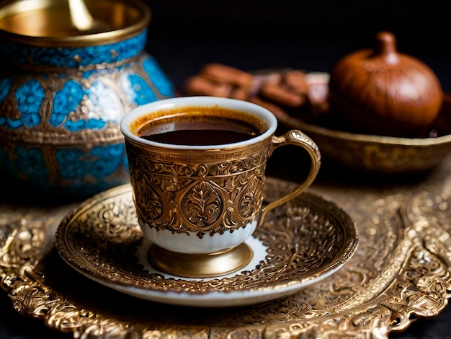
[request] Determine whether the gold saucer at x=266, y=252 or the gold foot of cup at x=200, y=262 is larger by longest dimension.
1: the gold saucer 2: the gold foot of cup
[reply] 1: the gold saucer
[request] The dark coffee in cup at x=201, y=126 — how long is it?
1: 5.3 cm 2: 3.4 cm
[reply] 1: 5.3 cm
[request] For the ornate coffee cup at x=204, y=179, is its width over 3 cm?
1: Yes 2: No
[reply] 1: Yes
